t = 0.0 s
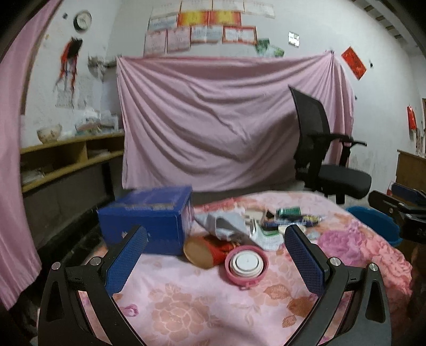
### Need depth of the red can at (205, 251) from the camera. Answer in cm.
It's roughly 19.6 cm from the lens.

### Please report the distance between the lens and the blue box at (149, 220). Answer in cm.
The camera is 21.4 cm from the blue box at (149, 220).

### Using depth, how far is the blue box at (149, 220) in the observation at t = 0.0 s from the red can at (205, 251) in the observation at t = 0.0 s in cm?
Around 8.8 cm, point to point.

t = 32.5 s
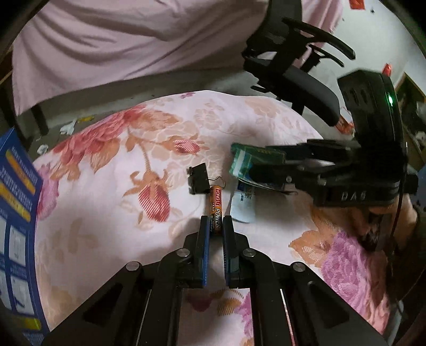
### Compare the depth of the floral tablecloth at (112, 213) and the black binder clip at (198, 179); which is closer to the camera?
The floral tablecloth is closest.

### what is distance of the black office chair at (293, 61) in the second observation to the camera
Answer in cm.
It's roughly 35.6 cm from the lens.

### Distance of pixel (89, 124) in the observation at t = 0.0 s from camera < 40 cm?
no

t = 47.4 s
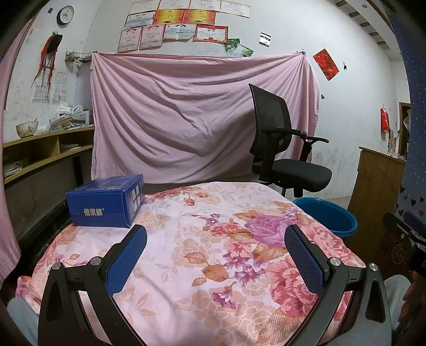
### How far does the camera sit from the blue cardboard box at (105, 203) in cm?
The depth is 25.2 cm.

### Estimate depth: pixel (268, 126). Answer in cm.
It's 91.6 cm away.

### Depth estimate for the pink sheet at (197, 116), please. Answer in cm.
Approximately 113.8 cm.

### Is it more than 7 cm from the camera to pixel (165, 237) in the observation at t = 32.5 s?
yes

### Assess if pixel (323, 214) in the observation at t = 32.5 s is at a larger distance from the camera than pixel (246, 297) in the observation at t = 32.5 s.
yes

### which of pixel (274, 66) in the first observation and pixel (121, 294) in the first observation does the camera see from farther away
Looks like pixel (274, 66) in the first observation.

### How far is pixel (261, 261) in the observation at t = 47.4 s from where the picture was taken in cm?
21.0 cm, roughly.

